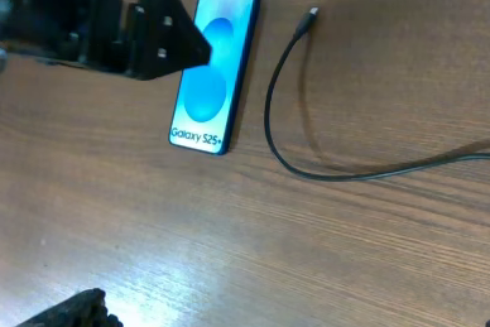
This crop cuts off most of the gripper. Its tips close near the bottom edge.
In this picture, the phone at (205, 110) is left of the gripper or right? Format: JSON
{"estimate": "left"}
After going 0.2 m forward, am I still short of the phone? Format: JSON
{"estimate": true}
